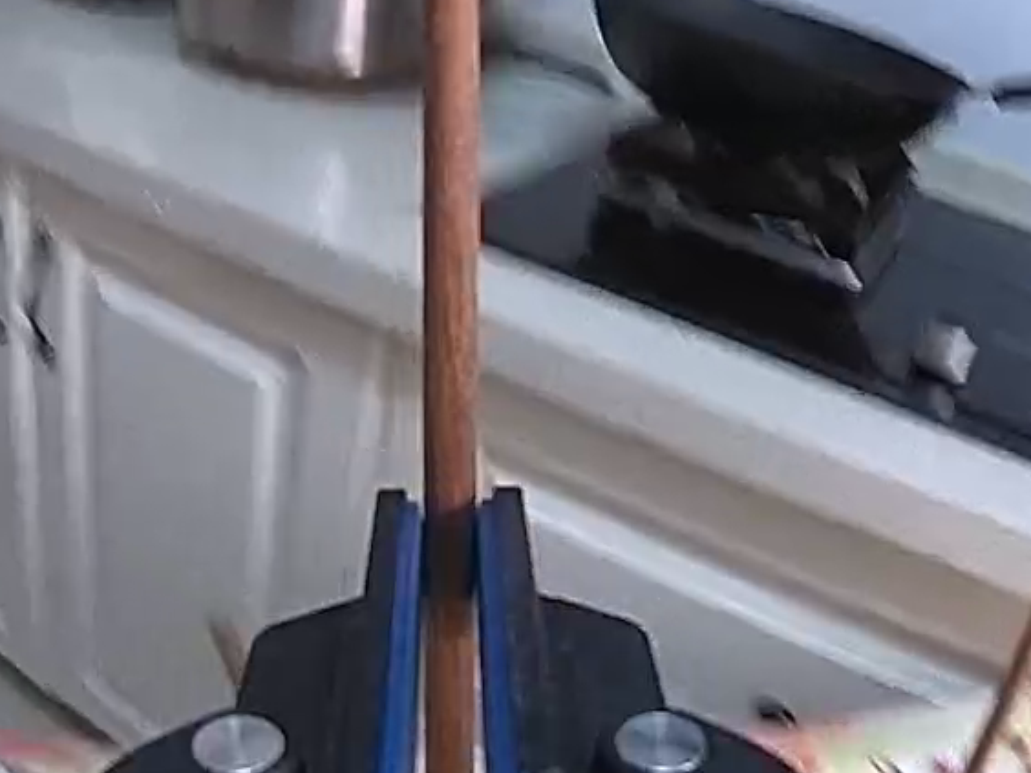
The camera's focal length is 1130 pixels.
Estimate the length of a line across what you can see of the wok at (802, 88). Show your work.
Real span ≈ 24.4 cm
Endpoints: (600, 31), (927, 124)
Span in pixels = √((927 − 600)² + (124 − 31)²) = 340 px
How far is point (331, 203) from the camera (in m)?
0.780
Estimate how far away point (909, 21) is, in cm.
103.8
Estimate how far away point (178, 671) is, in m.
1.005
